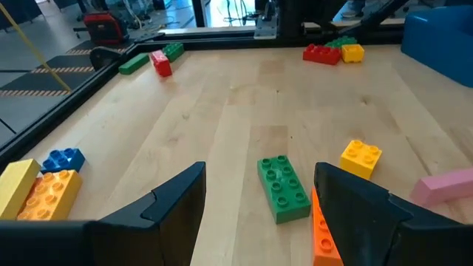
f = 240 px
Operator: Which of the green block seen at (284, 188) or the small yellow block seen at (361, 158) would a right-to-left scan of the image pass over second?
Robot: the green block
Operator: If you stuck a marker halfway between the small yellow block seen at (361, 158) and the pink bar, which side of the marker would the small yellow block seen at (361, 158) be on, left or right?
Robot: left
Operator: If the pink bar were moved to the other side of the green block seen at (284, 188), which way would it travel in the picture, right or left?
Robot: left
